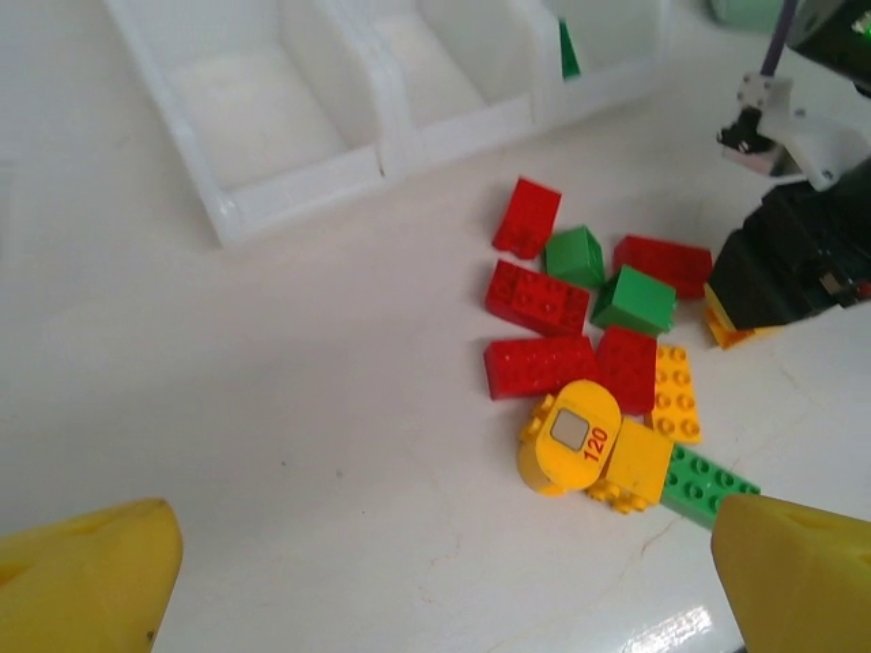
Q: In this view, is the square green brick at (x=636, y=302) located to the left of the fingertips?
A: Nope.
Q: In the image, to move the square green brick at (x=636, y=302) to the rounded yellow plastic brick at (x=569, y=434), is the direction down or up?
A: Down.
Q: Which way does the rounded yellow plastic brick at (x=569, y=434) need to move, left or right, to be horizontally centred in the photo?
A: Left.
